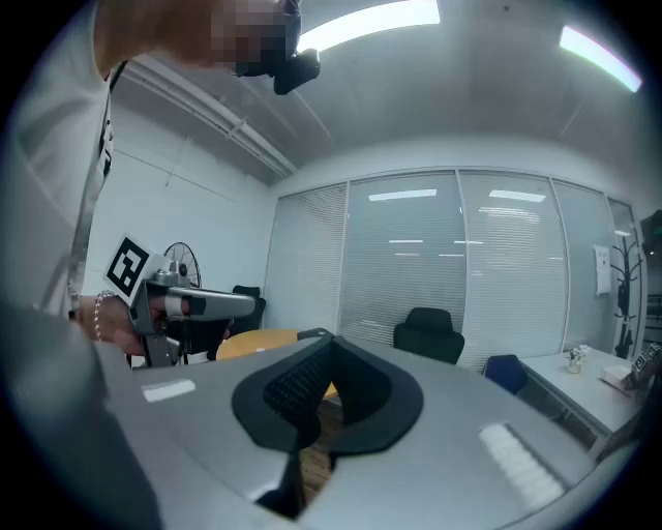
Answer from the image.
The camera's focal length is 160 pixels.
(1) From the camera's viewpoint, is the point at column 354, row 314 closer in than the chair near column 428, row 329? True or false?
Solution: False
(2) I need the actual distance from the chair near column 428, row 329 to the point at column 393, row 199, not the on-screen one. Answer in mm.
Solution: 1139 mm
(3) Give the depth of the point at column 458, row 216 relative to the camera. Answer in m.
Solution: 1.045 m
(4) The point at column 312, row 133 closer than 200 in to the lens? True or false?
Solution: True
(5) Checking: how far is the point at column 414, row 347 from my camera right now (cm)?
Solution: 102.3 cm
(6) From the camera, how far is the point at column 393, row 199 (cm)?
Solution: 133.5 cm
